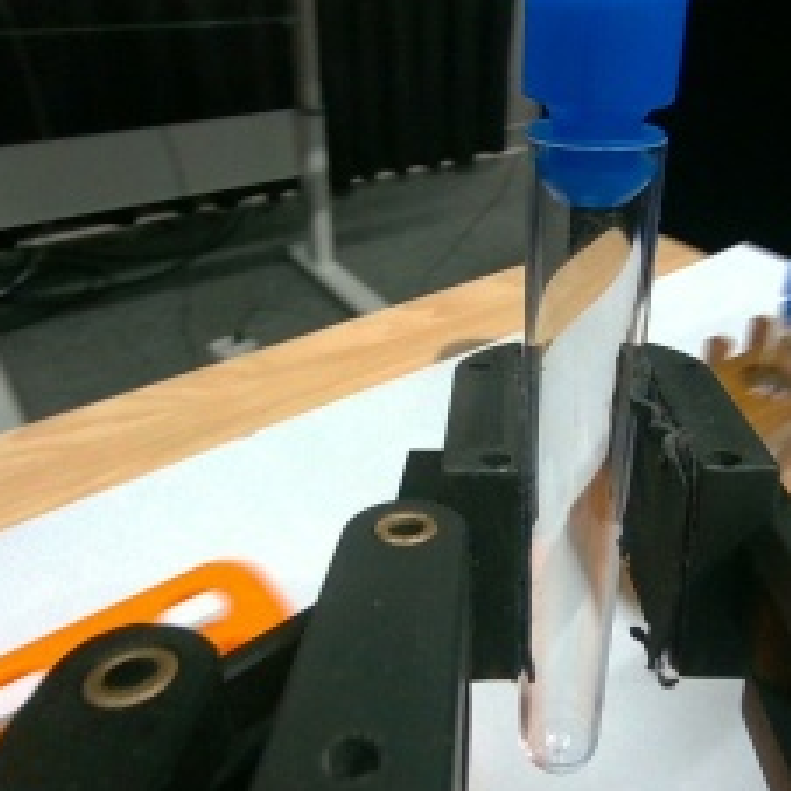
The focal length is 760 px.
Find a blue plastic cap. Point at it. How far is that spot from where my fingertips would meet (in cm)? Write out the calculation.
Where the fingertips would meet: pixel (569, 437), depth: about 11.4 cm
Blue plastic cap: pixel (603, 22), depth: about 5.5 cm
Forward = object depth - fingertip depth = 5.5 - 11.4 = -5.9 cm
Right of the fingertips: about -0.2 cm
Down from the fingertips: about -3.4 cm
Straight-line distance = sqrt(forward^2 + right^2 + down^2) = sqrt((-5.9)^2 + (-0.2)^2 + (-3.4)^2) = 6.8 cm
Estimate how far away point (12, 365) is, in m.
1.48
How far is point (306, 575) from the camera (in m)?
0.29
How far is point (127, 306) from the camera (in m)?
1.70
